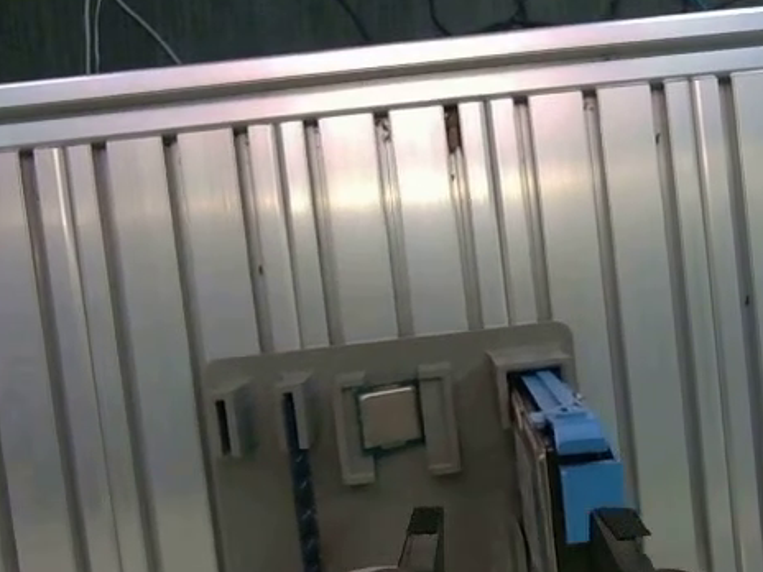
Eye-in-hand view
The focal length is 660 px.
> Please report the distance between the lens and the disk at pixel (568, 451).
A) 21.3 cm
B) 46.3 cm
A
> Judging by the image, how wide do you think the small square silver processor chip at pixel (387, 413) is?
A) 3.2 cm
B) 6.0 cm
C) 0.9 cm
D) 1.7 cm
A
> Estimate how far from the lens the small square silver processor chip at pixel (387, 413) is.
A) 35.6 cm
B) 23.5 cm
A
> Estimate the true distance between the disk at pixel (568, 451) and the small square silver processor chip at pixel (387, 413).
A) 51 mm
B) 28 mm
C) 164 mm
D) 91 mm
C
